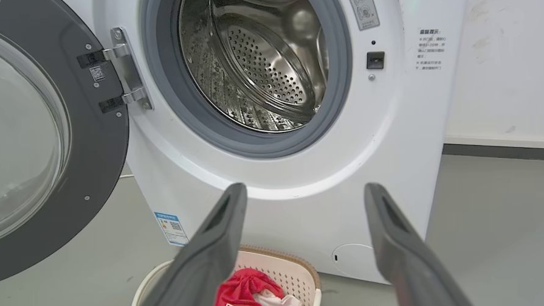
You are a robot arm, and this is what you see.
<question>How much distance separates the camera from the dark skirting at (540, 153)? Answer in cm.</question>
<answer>Measured from the camera, the dark skirting at (540, 153) is 87.6cm away.</answer>
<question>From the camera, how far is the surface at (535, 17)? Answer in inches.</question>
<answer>The surface at (535, 17) sits 28.7in from the camera.</answer>
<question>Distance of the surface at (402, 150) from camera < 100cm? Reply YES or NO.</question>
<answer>YES.</answer>
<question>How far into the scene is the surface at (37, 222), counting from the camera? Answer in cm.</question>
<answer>The depth of the surface at (37, 222) is 48.8cm.</answer>
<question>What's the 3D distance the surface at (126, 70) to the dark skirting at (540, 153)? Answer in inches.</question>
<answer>From the surface at (126, 70) to the dark skirting at (540, 153) it is 45.3in.</answer>
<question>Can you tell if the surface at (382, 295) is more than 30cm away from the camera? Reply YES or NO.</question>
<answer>YES.</answer>
